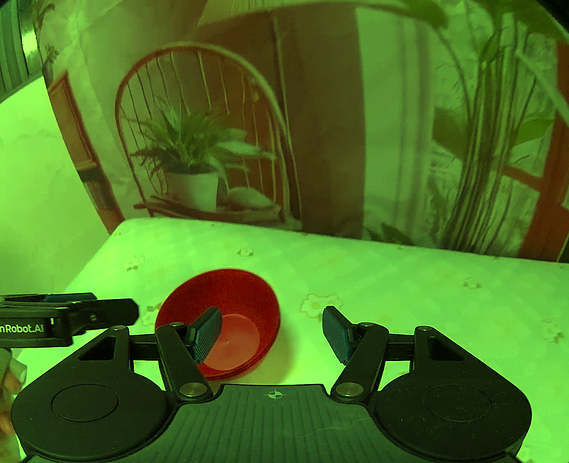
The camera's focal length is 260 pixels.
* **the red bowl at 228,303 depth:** 11 inches.
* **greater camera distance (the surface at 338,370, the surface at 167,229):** The surface at 167,229.
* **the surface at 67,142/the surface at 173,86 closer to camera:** The surface at 173,86.
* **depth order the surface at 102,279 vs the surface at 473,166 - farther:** The surface at 102,279.
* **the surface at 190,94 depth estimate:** 15 inches.
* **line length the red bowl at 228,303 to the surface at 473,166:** 14 inches.
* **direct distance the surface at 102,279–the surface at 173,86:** 14 inches.
